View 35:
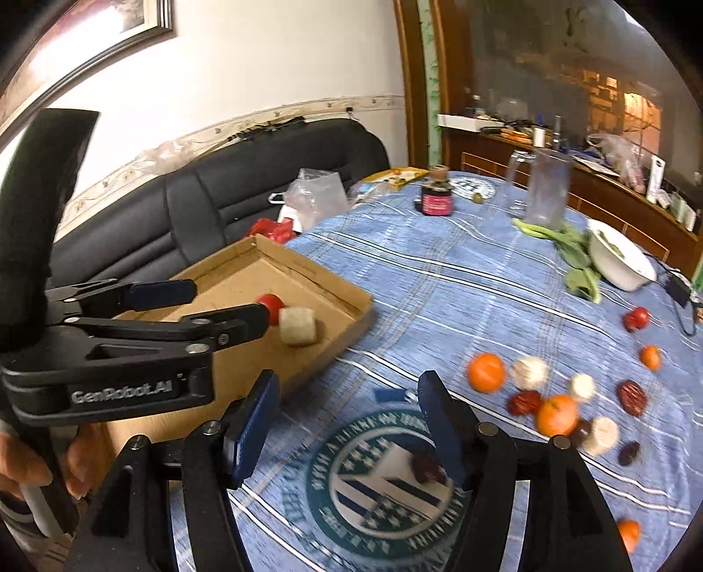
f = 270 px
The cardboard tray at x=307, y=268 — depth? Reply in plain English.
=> The camera is 0.290m from the cardboard tray at x=307, y=268.
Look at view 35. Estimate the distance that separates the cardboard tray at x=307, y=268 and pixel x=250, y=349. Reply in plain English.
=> Close to 0.106m.
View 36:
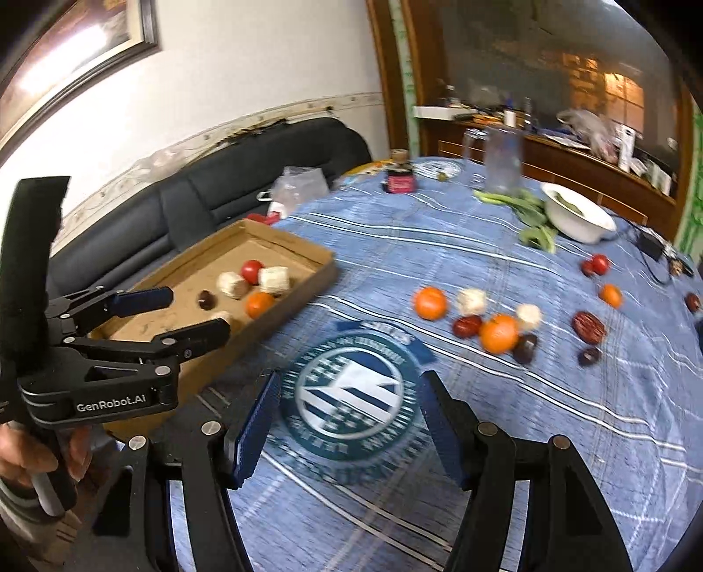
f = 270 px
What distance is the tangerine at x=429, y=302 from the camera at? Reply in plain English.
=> Looks like 0.242m.
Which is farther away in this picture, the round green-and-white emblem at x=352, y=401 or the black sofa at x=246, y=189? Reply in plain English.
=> The black sofa is the more distant one.
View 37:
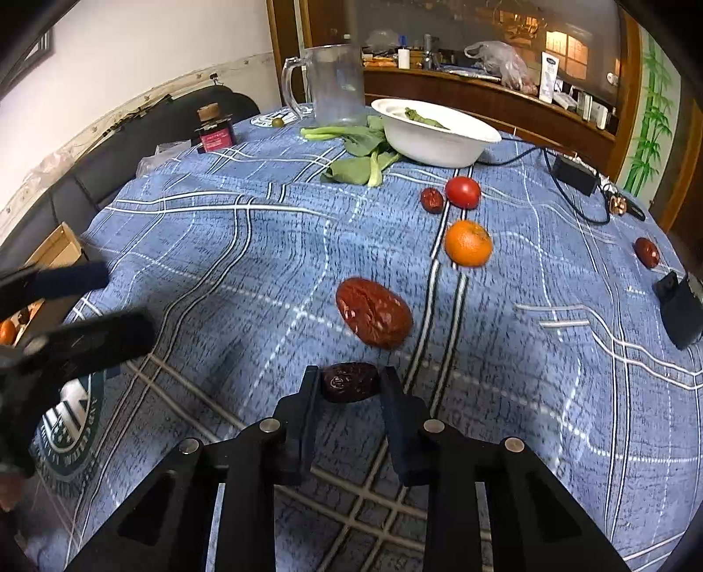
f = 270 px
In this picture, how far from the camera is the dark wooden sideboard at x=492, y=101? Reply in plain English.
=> 0.522m or so.
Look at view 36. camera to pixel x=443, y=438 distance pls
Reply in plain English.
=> Roughly 0.079m.
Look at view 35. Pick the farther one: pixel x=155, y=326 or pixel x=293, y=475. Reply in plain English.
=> Pixel x=293, y=475.
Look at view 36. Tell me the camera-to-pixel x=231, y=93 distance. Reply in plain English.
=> The camera is 0.933m from pixel x=231, y=93.
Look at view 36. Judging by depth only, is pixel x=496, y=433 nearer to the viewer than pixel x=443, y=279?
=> yes
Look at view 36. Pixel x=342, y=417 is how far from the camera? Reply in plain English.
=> 0.195m or so.
